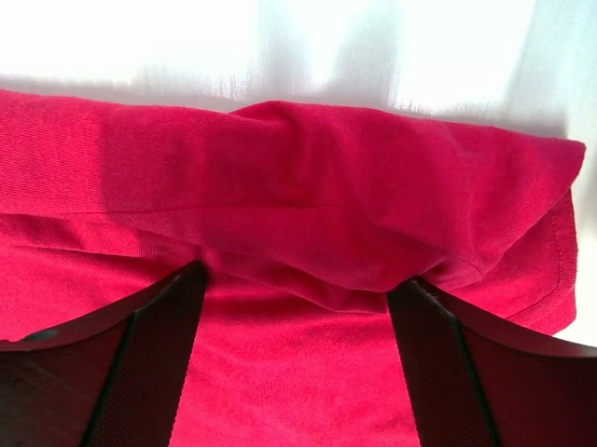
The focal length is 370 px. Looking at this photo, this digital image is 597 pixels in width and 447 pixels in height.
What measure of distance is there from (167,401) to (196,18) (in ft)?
0.388

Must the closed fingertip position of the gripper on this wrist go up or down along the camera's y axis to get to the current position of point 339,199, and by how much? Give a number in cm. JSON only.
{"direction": "up", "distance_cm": 2.6}

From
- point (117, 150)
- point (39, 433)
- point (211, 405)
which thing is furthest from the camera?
point (211, 405)

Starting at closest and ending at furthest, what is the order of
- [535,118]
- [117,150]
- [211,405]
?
[117,150], [535,118], [211,405]

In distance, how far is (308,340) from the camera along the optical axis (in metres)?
0.156

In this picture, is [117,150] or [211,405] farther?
[211,405]

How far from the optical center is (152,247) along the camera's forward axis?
0.433ft

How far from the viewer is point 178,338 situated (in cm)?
11.6

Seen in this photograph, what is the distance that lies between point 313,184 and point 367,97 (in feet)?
0.123

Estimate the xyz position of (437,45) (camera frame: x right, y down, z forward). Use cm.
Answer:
(4.6, -5.9, 12.0)

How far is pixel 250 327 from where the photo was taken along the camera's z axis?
151 mm

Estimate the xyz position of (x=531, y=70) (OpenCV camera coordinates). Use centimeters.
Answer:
(7.9, -5.2, 12.3)

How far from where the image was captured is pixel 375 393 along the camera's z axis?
0.177 m

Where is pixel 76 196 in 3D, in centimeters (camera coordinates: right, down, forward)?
(-6.9, -0.8, 11.2)

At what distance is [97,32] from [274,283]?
103 mm

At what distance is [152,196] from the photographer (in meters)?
0.113

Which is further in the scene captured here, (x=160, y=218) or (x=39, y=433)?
(x=160, y=218)

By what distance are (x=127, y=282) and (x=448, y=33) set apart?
0.481 feet

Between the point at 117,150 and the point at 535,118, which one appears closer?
the point at 117,150

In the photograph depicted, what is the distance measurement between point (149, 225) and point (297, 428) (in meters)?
0.133

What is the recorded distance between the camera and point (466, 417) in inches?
3.02

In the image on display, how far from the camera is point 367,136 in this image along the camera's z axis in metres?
0.113

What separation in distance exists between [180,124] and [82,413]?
0.076m

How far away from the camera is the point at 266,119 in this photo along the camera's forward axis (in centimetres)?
11.3

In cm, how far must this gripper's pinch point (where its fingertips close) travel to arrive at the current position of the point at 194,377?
7.5

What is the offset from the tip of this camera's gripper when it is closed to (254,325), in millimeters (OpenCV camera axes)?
(-16, 24, 2)

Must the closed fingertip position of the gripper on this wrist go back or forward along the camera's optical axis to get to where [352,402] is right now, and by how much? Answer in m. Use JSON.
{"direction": "forward", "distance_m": 0.030}
